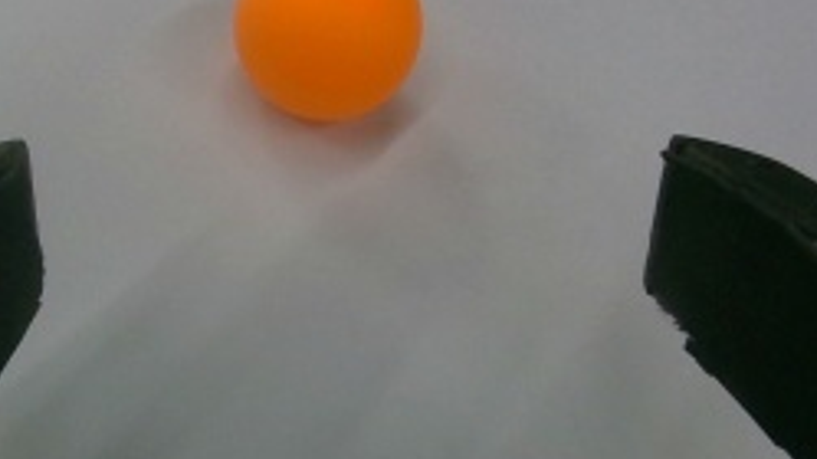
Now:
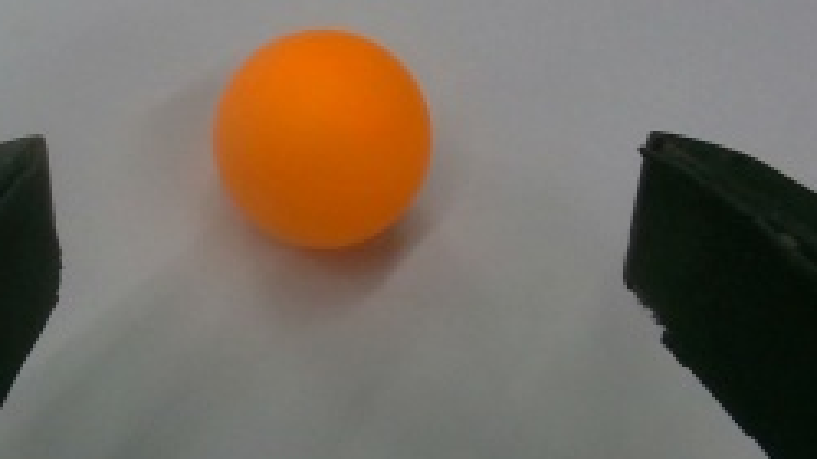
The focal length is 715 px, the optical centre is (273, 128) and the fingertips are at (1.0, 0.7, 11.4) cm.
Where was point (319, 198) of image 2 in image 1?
[326, 69]
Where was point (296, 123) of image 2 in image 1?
[306, 6]
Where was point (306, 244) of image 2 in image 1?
[312, 116]
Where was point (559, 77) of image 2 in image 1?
[548, 0]
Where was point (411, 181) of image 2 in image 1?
[406, 59]
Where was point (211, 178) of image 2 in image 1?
[230, 66]
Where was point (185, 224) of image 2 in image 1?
[204, 112]
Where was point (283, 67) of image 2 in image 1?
out of view
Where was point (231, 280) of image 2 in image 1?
[246, 154]
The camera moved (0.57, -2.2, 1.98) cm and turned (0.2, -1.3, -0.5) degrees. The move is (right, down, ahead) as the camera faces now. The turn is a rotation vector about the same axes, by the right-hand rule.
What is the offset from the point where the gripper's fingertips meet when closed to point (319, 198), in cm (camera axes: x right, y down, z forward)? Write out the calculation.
Same point in image 1: (326, 69)
Lens distortion: small
Corrected for the turn = (326, 69) rotated by (-0.2, 1.3, 0.5) degrees = (343, 72)
Shift in y = 72 - 198 = -126 px
Pixels from centre = 72 - 128 = -56 px
Depth = (focal length · move down - pixels from centre · move ahead) / shift = (715 · (-2.2) - (-56) · 1.98) / (-126) = (-1573 - (-110.88)) / (-126) = -1462.12 / (-126) = 11.6 cm
Right of the camera = (x - centre x) · depth / focal length = (319 - 273) · 11.6 / 715 = 0.7 cm
Down from the camera = (y - centre y) · depth / focal length = (198 - 128) · 11.6 / 715 = 1.1 cm
Offset = (right, down, depth) - fingertips = (0.7, 1.1, 11.6) - (1.0, 0.7, 11.4) = (-0.3, 0.4, 0.2) cm
Between the fingers? yes
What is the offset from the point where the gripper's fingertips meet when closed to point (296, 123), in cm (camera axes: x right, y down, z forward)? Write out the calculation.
Same point in image 1: (306, 6)
Lens distortion: small
Corrected for the turn = (306, 6) rotated by (-0.2, 1.3, 0.5) degrees = (323, 9)
Shift in y = 9 - 123 = -114 px
Pixels from centre = 9 - 128 = -119 px
Depth = (focal length · move down - pixels from centre · move ahead) / shift = (715 · (-2.2) - (-119) · 1.98) / (-114) = (-1573 - (-235.62)) / (-114) = -1337.38 / (-114) = 11.7 cm
Right of the camera = (x - centre x) · depth / focal length = (296 - 273) · 11.7 / 715 = 0.4 cm
Down from the camera = (y - centre y) · depth / focal length = (123 - 128) · 11.7 / 715 = -0.1 cm
Offset = (right, down, depth) - fingertips = (0.4, -0.1, 11.7) - (1.0, 0.7, 11.4) = (-0.6, -0.8, 0.3) cm
Between the fingers? maybe
